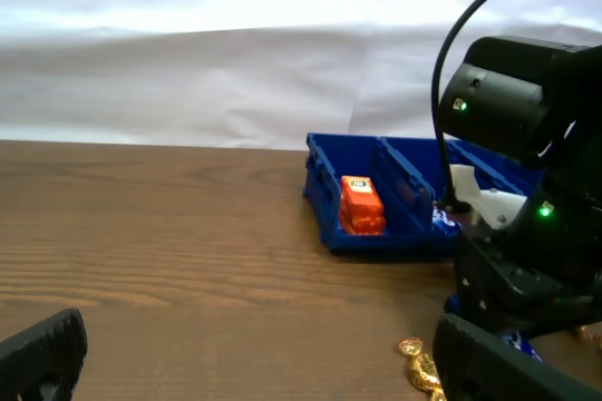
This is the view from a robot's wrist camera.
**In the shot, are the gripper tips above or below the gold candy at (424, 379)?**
In the shot, the gripper tips are above the gold candy at (424, 379).

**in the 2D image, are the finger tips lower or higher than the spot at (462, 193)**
The finger tips are lower in the 2D image.

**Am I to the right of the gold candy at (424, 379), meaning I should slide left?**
No

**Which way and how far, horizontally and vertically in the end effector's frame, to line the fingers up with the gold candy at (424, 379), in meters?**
In the gripper's own frame, pointing the fingers straight at the gold candy at (424, 379) calls for a shift of 0.121 meters right and 0.164 meters down.

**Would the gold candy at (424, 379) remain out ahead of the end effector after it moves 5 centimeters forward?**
Yes

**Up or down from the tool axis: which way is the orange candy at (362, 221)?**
In gripper coordinates, pointing straight at the orange candy at (362, 221) requires the gripper to move down.

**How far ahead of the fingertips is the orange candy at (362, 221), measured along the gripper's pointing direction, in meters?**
Depth-wise, along the approach, the orange candy at (362, 221) lies in front of the fingers by 0.290 meters.

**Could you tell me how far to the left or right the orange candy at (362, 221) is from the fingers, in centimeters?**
The lateral shift required before the jaws line up with the orange candy at (362, 221) is 10.6 centimeters right.

